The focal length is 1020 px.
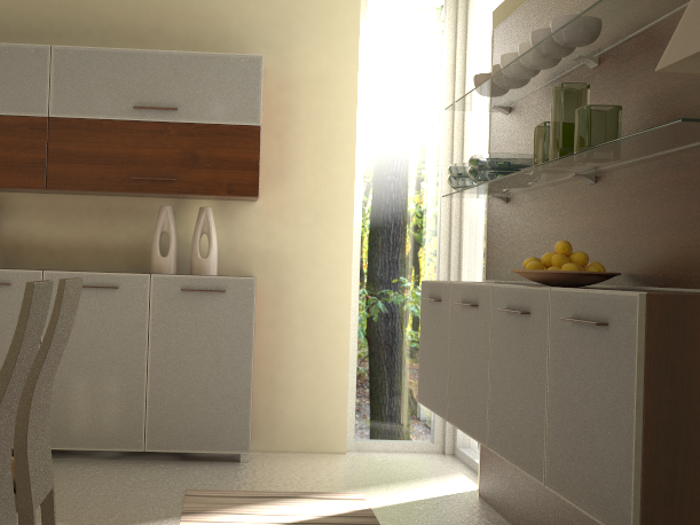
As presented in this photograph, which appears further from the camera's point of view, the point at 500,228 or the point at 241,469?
the point at 241,469

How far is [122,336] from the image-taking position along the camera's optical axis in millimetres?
5460

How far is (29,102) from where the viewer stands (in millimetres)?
5403

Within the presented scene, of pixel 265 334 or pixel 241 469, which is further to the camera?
pixel 265 334

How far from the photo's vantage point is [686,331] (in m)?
2.35

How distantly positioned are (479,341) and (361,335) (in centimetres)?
243

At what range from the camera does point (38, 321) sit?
2301 millimetres

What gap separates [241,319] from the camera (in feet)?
18.2

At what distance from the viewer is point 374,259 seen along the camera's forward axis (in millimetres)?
6103

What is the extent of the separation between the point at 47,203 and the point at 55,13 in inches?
43.3

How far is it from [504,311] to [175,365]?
267 centimetres

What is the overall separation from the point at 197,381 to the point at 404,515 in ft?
5.04

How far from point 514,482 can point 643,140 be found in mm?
2115

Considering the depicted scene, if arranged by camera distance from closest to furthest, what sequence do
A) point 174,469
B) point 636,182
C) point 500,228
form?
point 636,182 < point 500,228 < point 174,469

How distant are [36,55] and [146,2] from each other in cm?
77

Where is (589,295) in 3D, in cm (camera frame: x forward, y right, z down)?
(264, 61, 8)

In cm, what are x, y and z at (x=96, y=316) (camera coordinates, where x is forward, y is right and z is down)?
(544, -137, 30)

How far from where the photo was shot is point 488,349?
3.57 m

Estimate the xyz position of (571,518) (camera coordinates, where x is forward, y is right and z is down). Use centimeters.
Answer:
(371, 79, 92)

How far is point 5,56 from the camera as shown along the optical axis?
539 cm

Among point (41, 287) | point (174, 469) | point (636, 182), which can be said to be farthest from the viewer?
point (174, 469)

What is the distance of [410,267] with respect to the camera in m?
6.13

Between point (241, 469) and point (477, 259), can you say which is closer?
point (241, 469)
